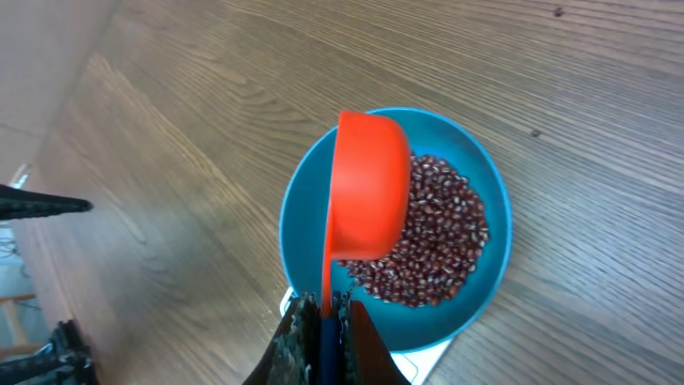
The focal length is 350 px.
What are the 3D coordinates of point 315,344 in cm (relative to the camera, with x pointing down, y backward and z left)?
(3.0, -6.7, 0.5)

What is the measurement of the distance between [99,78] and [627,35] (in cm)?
83.2

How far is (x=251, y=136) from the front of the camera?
0.454m

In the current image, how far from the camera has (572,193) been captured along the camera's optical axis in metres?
0.273

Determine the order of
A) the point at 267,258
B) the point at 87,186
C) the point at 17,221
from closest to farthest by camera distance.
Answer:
the point at 267,258 < the point at 87,186 < the point at 17,221

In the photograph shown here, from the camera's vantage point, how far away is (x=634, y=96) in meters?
0.267

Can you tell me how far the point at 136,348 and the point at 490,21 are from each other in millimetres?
595

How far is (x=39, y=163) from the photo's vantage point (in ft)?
2.457

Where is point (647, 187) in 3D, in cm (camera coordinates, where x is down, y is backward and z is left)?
(-0.2, -25.2, -22.6)

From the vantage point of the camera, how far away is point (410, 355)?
28.5 cm

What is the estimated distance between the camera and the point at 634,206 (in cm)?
25.3

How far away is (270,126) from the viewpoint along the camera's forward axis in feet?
1.447

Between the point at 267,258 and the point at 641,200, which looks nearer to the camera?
the point at 641,200

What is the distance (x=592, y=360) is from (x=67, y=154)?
34.48 inches

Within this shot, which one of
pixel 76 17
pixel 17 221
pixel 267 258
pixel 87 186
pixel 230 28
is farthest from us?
pixel 17 221

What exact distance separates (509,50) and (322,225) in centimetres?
23.6

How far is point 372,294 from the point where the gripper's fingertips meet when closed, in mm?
201

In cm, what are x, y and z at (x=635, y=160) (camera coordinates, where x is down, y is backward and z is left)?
(-2.2, -25.8, -22.3)

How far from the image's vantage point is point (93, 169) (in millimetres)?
632

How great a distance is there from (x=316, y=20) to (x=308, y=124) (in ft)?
0.465

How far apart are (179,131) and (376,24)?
1.098 ft

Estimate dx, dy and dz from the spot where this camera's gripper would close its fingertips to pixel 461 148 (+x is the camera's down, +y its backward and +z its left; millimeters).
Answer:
(-65, -152, -87)

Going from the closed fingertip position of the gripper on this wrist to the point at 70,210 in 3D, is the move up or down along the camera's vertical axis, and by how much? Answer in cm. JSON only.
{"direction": "up", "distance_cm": 2.2}

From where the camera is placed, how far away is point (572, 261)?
0.868ft

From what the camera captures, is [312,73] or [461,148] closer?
[461,148]

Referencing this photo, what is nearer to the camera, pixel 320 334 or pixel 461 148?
pixel 320 334

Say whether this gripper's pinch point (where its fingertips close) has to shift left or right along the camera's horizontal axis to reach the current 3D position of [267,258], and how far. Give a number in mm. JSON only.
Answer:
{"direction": "left", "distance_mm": 83}
